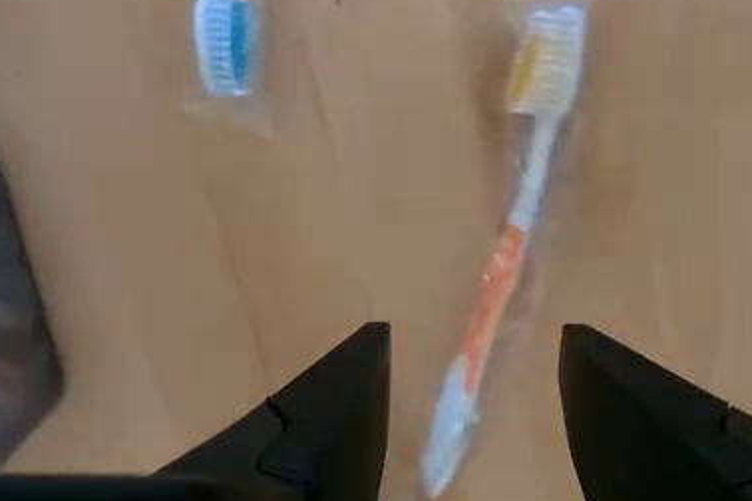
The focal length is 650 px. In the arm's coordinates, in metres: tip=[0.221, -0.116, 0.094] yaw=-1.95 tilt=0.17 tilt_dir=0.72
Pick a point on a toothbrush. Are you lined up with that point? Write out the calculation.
Toothbrush: pixel (538, 96)
Spot straight below the gripper: (493, 212)
Error right in the image ≈ 0.012 m
Error up in the image ≈ 0.037 m
Image right, in the arm's axes = (cos(yaw), sin(yaw)) = (cos(-1.95), sin(-1.95)) = (-0.370, -0.929)
Image up, in the arm's axes = (-sin(yaw), cos(yaw)) = (0.929, -0.370)
Move = error right × image right + error up × image up = 0.012 × (-0.370, -0.929) + 0.037 × (0.929, -0.370) = (0.030, -0.025) m
Goal = tip + move = (0.221, -0.116) + (0.030, -0.025) = (0.251, -0.141) m
Length of the move = √(0.030² + (-0.025)²) = 0.039 m
Lined up (within 0.02 m)? 0.039 ≥ 0.02, so no
